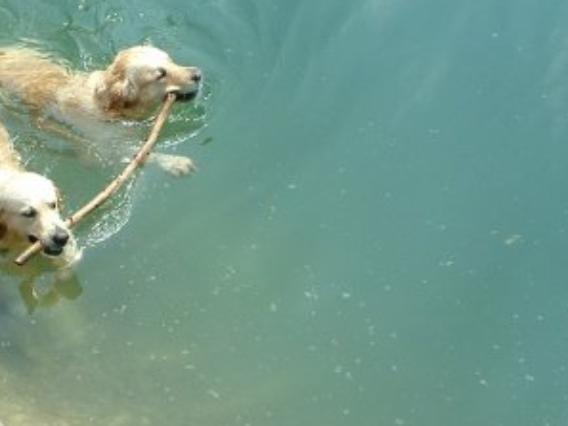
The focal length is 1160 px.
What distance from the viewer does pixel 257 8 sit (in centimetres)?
759

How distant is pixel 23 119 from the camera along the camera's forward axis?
6.98m

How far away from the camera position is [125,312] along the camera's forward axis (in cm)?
562

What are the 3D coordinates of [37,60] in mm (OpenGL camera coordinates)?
(-1550, 959, -7181)

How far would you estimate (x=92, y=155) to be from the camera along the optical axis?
676 cm

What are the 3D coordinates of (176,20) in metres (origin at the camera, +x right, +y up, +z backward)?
(-0.71, 1.28, -7.59)

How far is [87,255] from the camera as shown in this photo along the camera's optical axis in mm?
5979

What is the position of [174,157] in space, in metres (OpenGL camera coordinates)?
(-0.62, 0.31, -6.58)

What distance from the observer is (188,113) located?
6.92 meters

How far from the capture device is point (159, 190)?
6.38 metres

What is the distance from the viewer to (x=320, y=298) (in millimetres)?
5722

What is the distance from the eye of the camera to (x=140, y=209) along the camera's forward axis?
626 cm
